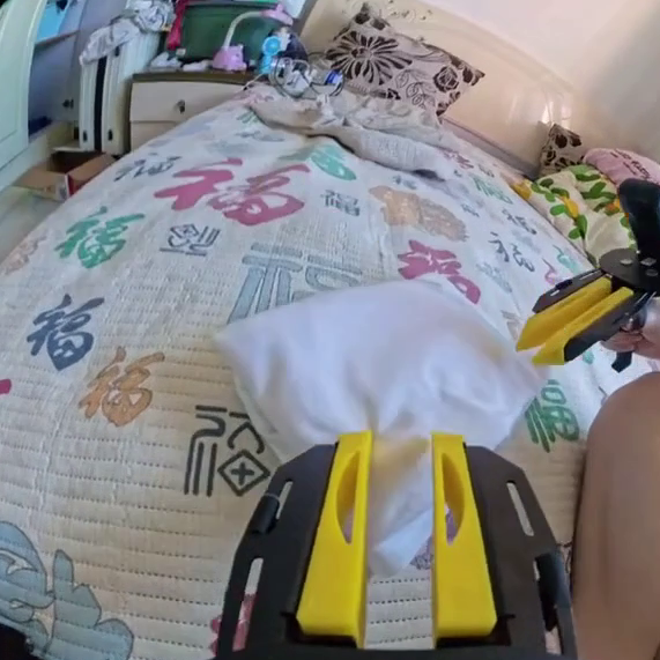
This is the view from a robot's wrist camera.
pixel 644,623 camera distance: 9.5 centimeters.
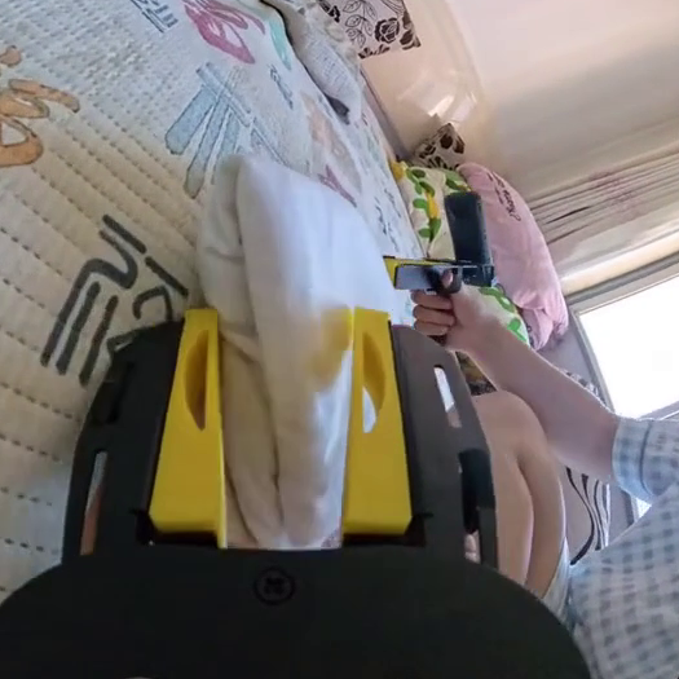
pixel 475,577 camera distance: 5.3 centimeters.
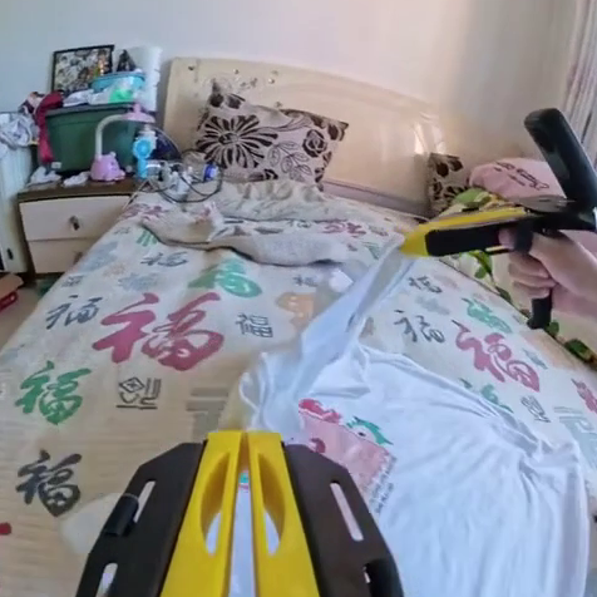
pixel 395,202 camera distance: 184.1 centimeters.
